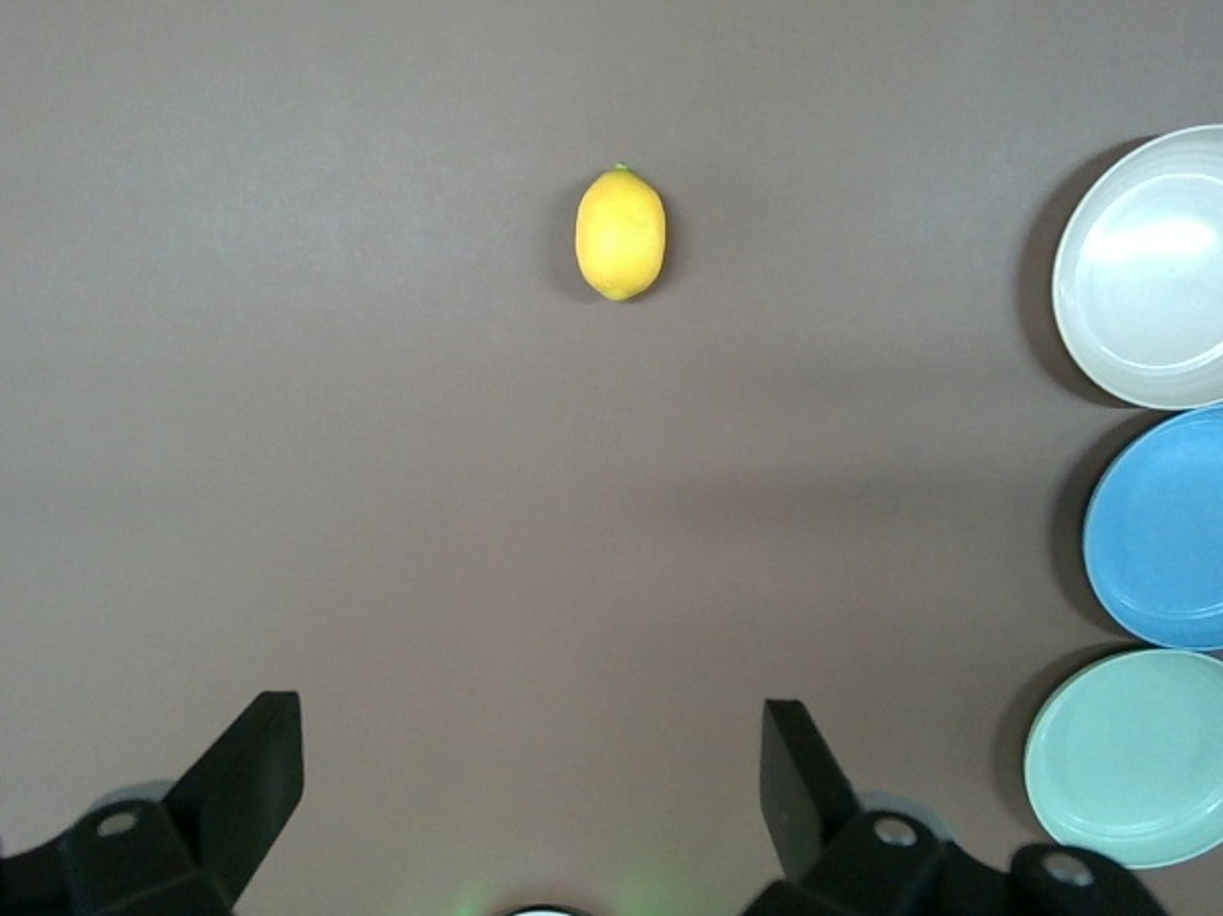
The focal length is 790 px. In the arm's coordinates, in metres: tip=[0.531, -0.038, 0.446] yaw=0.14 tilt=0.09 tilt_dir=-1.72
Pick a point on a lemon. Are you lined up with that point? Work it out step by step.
Lemon: at (619, 215)
Where the gripper would land: (584, 420)
Gap right in the picture ≈ 0.028 m
Gap up in the picture ≈ 0.147 m
Picture right, in the arm's axes = (cos(yaw), sin(yaw)) = (cos(0.14), sin(0.14)) = (0.990, 0.140)
Picture up, in the arm's axes = (-sin(yaw), cos(yaw)) = (-0.140, 0.990)
Move = gap right * picture right + gap up * picture up = 0.028 * (0.990, 0.140) + 0.147 * (-0.140, 0.990) = (0.007, 0.149) m
Goal = tip + move = (0.531, -0.038) + (0.007, 0.149) = (0.538, 0.111) m
Length of the move = sqrt(0.007^2 + 0.149^2) = 0.149 m
Lined up (within 0.02 m)? 0.149 >= 0.02, so no
